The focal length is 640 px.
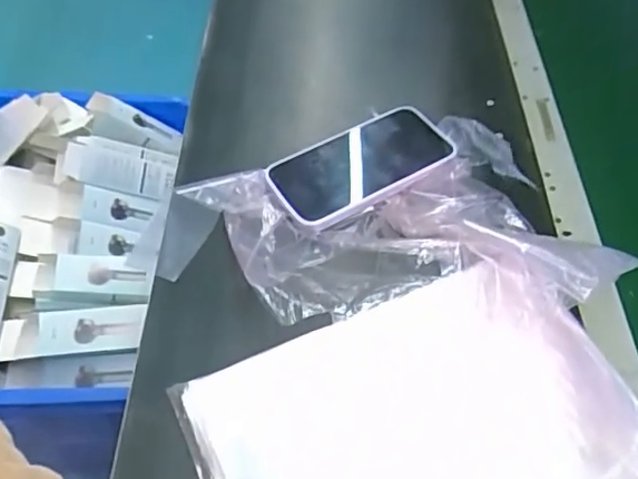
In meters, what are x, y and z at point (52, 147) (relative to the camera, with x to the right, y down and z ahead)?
(-0.408, -0.141, 0.978)

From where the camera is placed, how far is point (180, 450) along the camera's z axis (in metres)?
0.384

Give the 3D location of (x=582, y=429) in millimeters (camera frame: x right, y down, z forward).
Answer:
(154, 111, 371)

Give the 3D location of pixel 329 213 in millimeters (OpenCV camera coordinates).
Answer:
(8, -20, 485)

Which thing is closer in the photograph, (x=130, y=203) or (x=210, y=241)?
(x=210, y=241)

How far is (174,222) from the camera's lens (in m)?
0.494

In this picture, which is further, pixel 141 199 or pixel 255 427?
pixel 141 199

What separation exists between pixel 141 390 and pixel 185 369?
0.030 m

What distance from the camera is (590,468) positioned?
1.180 feet

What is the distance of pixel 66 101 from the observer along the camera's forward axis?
1098 millimetres

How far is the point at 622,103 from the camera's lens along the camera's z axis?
1.690 metres

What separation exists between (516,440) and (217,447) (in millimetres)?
176

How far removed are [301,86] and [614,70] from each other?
132.4 centimetres

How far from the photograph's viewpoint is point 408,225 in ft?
1.570

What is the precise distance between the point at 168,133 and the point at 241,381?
33.04 inches

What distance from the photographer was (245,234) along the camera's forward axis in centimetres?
47.0

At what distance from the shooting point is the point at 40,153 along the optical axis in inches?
39.96

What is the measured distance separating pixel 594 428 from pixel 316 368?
0.169m

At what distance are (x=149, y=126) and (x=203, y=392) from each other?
837 mm

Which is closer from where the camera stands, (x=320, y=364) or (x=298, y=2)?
(x=320, y=364)

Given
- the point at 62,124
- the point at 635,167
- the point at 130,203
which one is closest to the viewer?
the point at 130,203

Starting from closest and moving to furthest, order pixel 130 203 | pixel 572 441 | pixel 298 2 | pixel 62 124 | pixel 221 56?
pixel 572 441, pixel 221 56, pixel 298 2, pixel 130 203, pixel 62 124

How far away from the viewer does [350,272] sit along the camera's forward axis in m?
0.453
